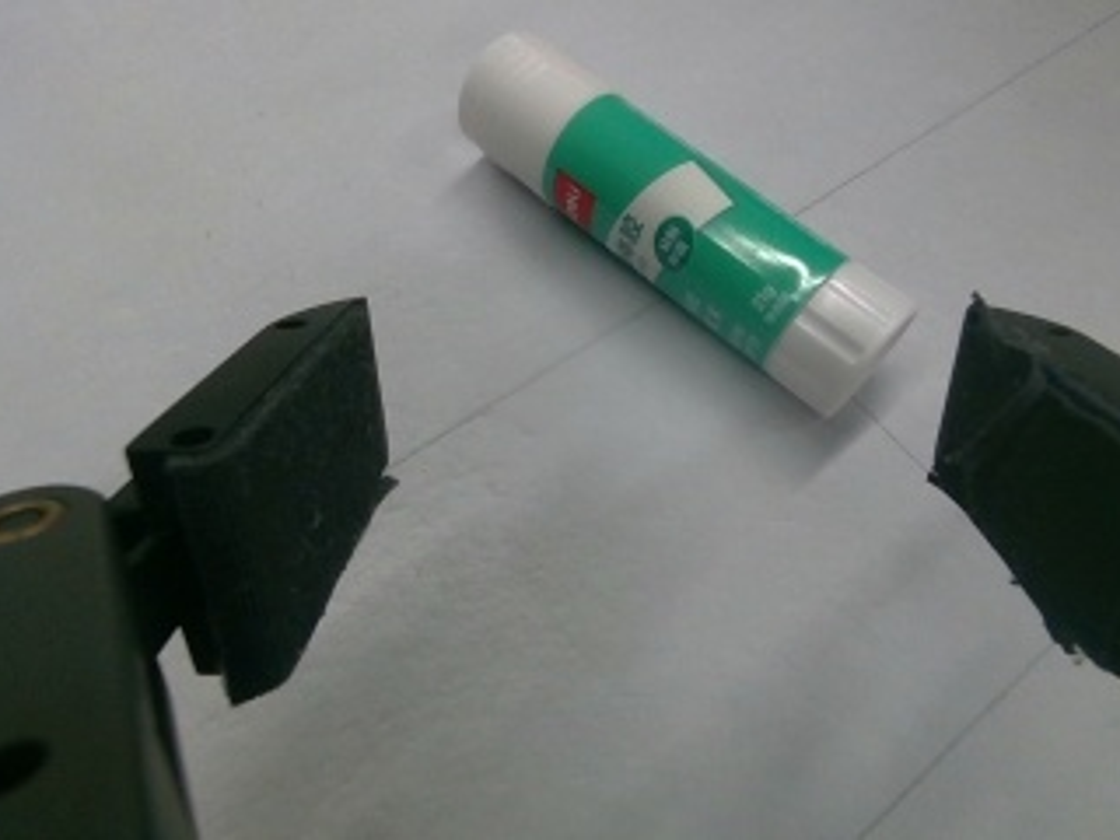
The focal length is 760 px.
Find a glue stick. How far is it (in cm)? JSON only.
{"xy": [810, 316], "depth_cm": 12.6}
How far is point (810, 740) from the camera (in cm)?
11.8
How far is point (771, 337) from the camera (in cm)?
13.0
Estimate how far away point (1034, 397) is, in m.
0.08
